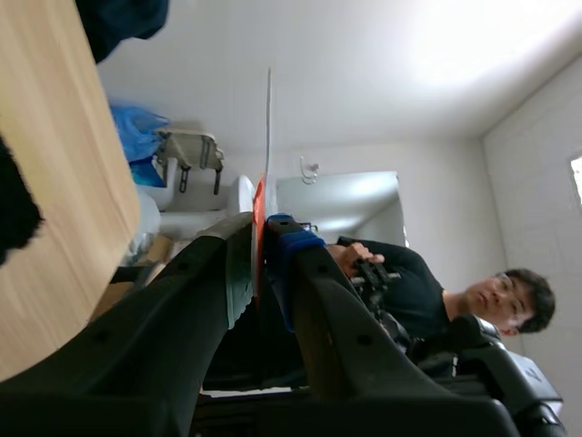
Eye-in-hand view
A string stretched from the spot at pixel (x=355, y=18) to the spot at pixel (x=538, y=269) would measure 1.8m.
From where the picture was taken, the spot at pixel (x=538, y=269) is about 2.1m away.
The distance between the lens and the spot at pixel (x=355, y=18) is 1.4m.
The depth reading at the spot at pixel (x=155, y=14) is 0.6m.
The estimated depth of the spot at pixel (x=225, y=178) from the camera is 2.6m.
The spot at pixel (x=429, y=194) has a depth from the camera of 2.6m.
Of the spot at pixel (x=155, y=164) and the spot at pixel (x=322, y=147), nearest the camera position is the spot at pixel (x=155, y=164).
